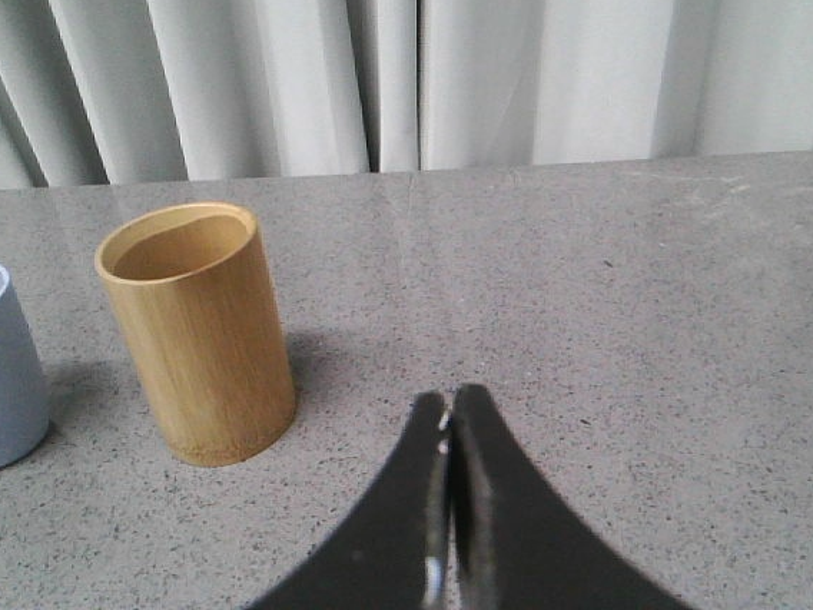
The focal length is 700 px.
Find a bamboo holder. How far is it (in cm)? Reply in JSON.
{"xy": [218, 281], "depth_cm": 34.7}
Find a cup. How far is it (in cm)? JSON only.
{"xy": [20, 391], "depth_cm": 40.1}
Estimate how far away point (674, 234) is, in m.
0.591
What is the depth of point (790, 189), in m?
0.646
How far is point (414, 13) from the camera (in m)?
0.652
